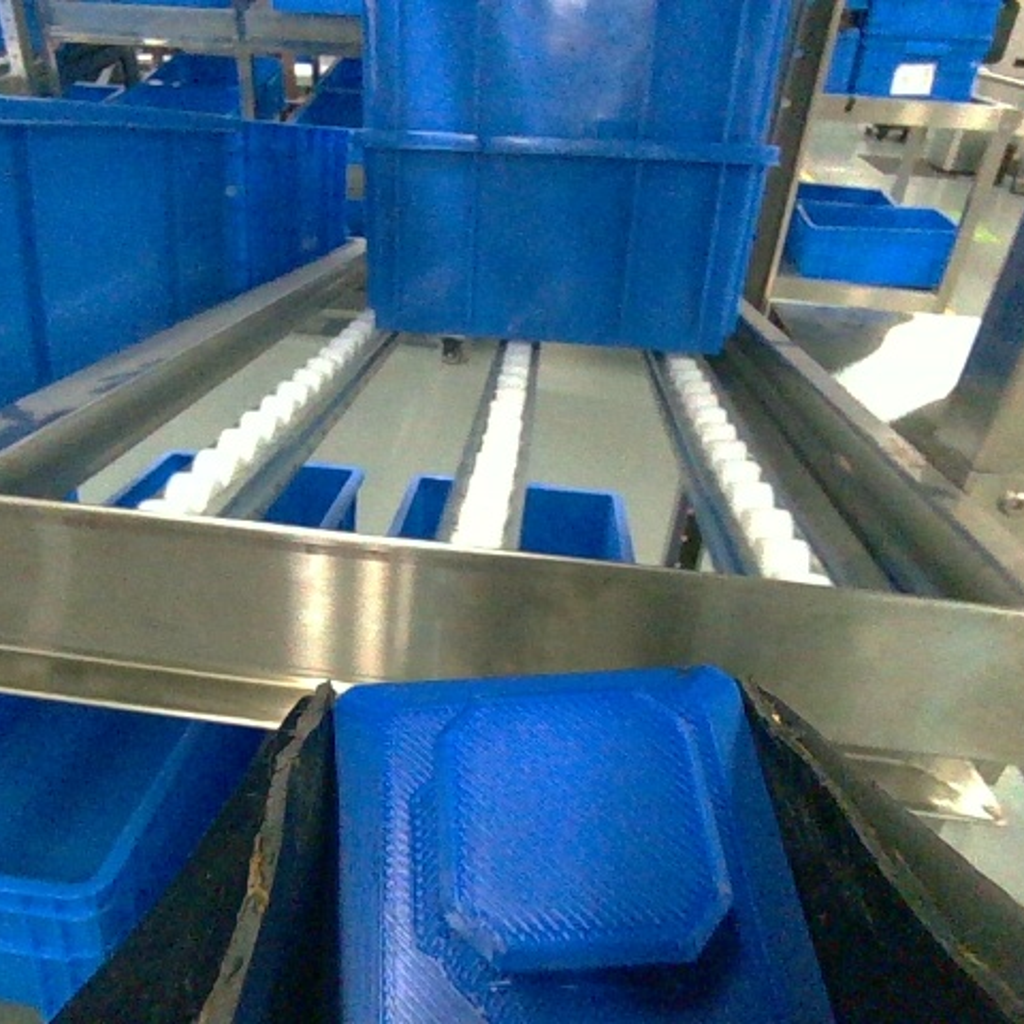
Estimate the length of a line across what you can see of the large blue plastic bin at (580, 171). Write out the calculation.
True size ~ 32.6 cm
Edges: (364, 165), (765, 177)
Size in the image = sqrt((765 - 364)**2 + (177 - 165)**2) = 401 px
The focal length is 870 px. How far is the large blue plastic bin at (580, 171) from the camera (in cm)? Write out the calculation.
Depth = focal length * true size / size in the image = 870 * 32.6 / 401 = 70.7 cm
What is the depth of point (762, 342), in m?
0.724
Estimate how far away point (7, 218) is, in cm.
47.1
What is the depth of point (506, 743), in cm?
8.3
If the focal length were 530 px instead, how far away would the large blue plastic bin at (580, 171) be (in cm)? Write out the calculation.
Depth = focal length * true size / size in the image = 530 * 32.6 / 401 = 43.1 cm
